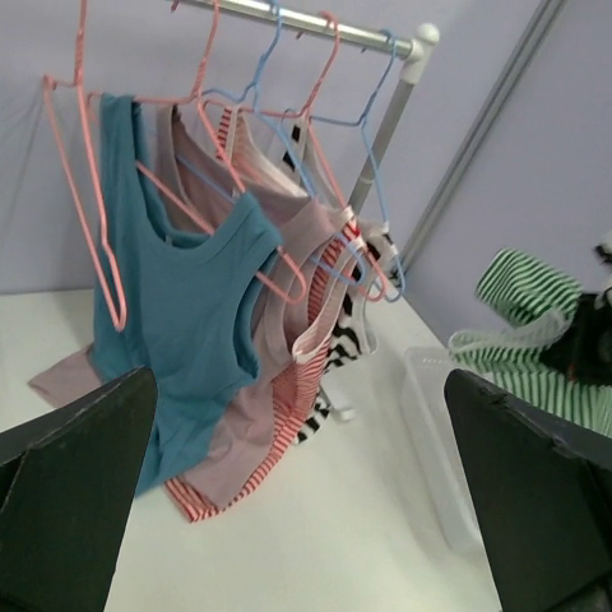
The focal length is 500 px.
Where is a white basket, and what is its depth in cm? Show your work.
Pixel: (429, 366)
Edges: (424, 348), (451, 547)
Apparent size = √((451 − 424)² + (547 − 348)²) = 201 px
True size ≈ 32.0 cm
Depth = focal length × true size ÷ apparent size = 500 × 32.0 ÷ 201 = 79.6 cm
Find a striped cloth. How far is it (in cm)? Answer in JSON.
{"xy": [528, 292], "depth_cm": 63.1}
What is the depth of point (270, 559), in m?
0.62
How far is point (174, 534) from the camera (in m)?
0.60
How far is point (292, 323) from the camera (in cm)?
61.0
